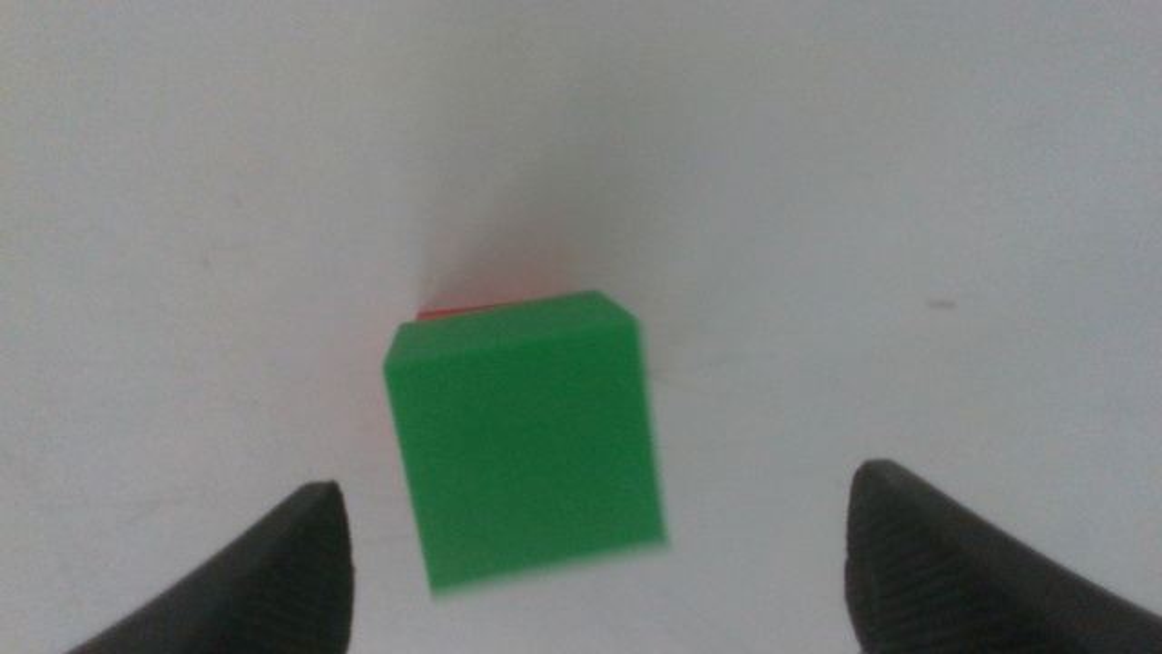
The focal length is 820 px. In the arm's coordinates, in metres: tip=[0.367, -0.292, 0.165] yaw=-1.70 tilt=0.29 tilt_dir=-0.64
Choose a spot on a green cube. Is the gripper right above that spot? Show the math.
Green cube: pixel (523, 436)
Where the gripper would land: (580, 458)
Offset right in the image ≈ -0.011 m
Offset up in the image ≈ 0.005 m
Image right, in the arm's axes = (cos(yaw), sin(yaw)) = (cos(-1.70), sin(-1.70)) = (-0.129, -0.992)
Image up, in the arm's axes = (-sin(yaw), cos(yaw)) = (0.992, -0.129)
Move = offset right × image right + offset up × image up = -0.011 × (-0.129, -0.992) + 0.005 × (0.992, -0.129) = (0.006, 0.010) m
Target = tip + move = (0.367, -0.292) + (0.006, 0.010) = (0.373, -0.282) m
Distance to move = √(0.006² + 0.010²) = 0.012 m
Lined up (within 0.02 m)? 0.012 < 0.02, so yes
